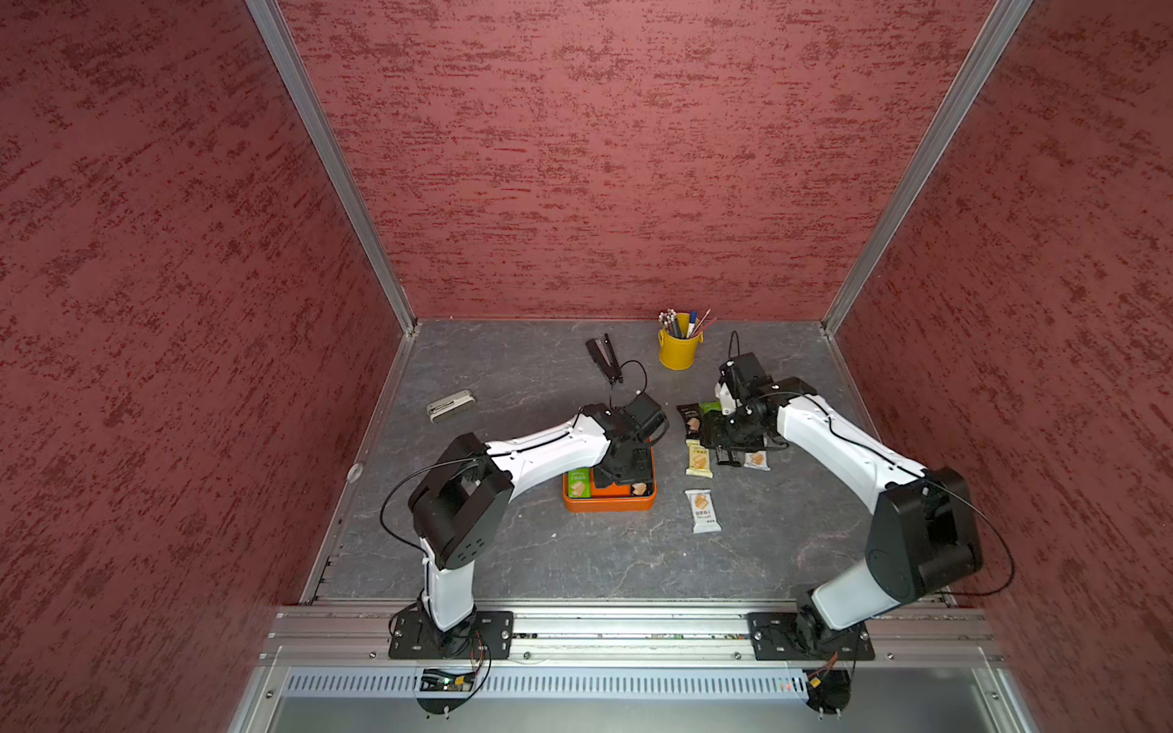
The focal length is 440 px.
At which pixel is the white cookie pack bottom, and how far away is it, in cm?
(705, 519), 87.6 cm
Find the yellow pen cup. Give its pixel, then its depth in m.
(679, 354), 1.109 m
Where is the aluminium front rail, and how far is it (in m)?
(544, 635), 0.767 m
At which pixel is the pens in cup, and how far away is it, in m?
(688, 324), 1.094 m
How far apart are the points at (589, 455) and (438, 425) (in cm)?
55.1
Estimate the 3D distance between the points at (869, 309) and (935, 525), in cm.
75.8
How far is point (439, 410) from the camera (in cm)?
102.9
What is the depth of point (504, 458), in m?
0.510
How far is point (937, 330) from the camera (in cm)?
88.4
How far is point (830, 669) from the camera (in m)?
0.726
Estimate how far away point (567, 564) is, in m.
0.833
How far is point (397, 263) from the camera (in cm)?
112.8
